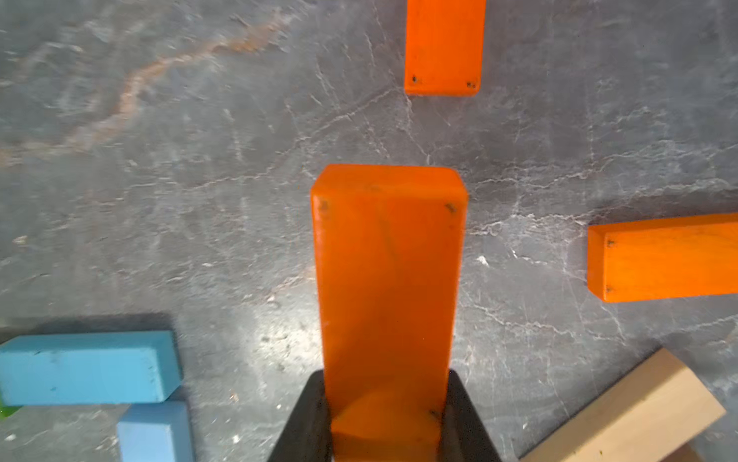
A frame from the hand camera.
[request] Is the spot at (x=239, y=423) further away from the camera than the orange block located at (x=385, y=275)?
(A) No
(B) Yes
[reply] (B) Yes
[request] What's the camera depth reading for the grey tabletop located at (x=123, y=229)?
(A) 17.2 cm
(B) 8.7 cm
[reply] (A) 17.2 cm
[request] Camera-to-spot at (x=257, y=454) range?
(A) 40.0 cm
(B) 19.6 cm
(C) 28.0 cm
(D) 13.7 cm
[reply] (B) 19.6 cm
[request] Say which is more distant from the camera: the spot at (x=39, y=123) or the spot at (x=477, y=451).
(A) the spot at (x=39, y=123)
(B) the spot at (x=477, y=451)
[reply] (A) the spot at (x=39, y=123)
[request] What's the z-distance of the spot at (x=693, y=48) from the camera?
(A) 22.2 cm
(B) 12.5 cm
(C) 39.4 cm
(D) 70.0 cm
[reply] (B) 12.5 cm
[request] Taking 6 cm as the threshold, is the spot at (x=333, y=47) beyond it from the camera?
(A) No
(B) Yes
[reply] (B) Yes
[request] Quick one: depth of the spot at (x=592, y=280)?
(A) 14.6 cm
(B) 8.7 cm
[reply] (A) 14.6 cm
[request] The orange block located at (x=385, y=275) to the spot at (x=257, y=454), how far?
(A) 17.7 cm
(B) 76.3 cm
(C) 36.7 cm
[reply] (A) 17.7 cm
